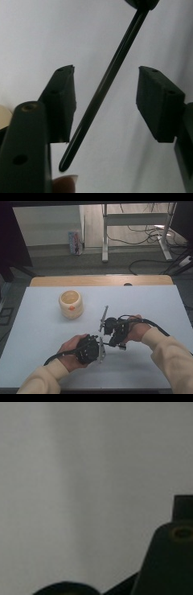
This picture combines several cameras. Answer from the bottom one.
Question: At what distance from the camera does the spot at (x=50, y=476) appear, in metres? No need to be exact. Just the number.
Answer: 0.19

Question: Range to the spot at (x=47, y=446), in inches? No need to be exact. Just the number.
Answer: 7

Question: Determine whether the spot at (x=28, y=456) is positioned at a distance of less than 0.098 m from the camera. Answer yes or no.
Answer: no

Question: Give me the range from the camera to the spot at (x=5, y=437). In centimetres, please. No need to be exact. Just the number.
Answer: 19

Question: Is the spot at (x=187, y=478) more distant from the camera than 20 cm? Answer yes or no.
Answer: no

